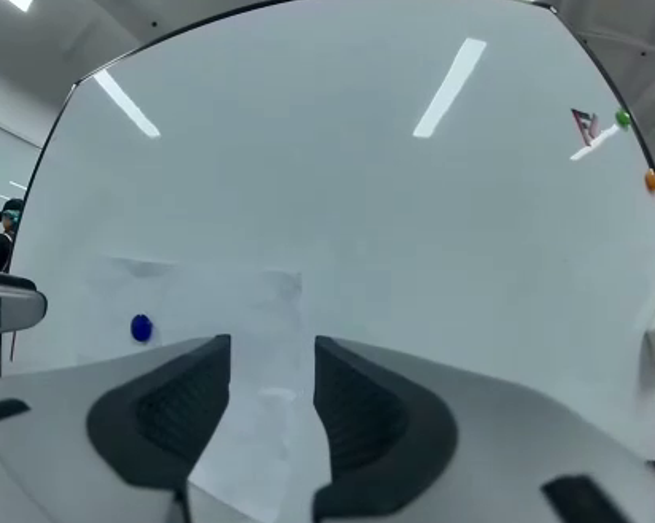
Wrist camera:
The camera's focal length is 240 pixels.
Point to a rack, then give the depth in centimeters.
I don't see any rack in this image.
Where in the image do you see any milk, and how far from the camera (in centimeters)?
I don't see any milk in this image.
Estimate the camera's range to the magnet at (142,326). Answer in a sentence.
The distance from the camera to the magnet at (142,326) comes out to 21.3 cm.
